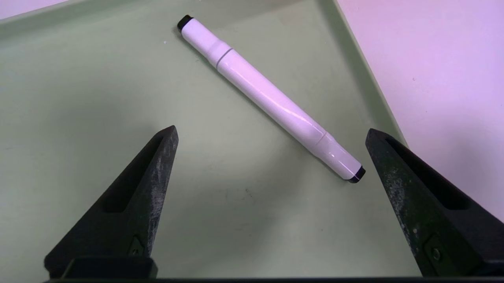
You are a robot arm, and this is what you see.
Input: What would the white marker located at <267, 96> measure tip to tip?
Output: The object referred to as the white marker located at <267, 96> is roughly 5.9 inches long.
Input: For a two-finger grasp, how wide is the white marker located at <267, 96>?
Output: Width-wise, the white marker located at <267, 96> comes in at 0.6 inches.
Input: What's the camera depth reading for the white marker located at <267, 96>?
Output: The white marker located at <267, 96> sits 6.2 inches from the camera.
